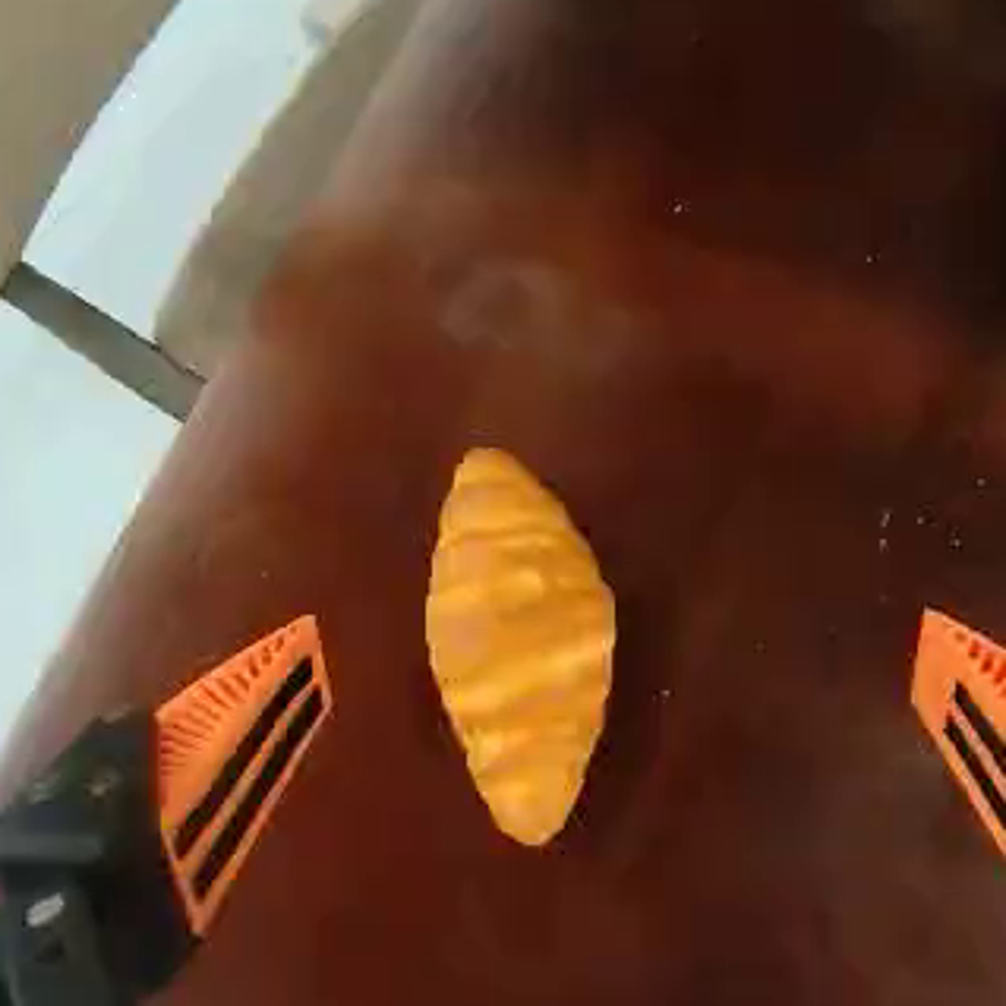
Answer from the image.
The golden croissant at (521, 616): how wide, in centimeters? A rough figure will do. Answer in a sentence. The golden croissant at (521, 616) has a width of 6 cm.
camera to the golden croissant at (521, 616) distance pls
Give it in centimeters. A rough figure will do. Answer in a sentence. The camera sees the golden croissant at (521, 616) at a depth of 26 cm.
